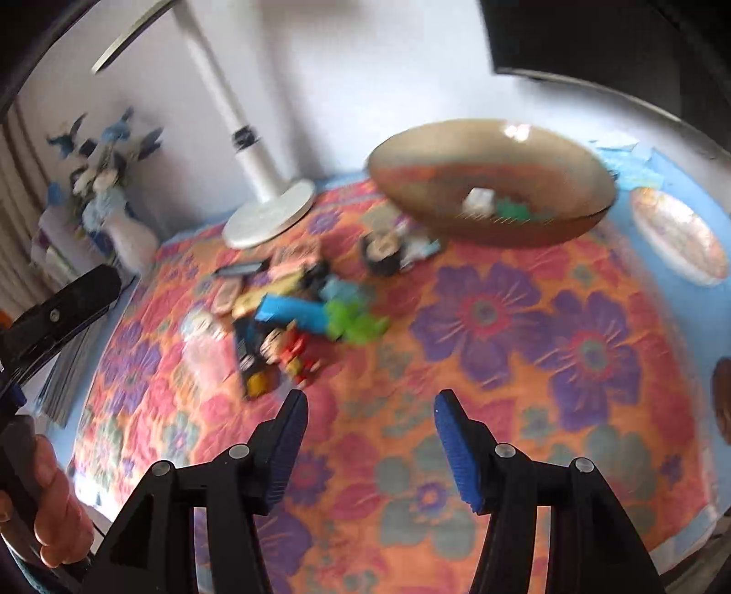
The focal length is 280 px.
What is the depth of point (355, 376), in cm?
20.3
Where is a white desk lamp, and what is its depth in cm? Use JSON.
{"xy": [285, 203], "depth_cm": 37.8}
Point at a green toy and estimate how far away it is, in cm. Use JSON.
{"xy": [351, 324], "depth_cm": 20.9}
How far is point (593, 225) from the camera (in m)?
0.160
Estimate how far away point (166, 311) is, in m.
0.329
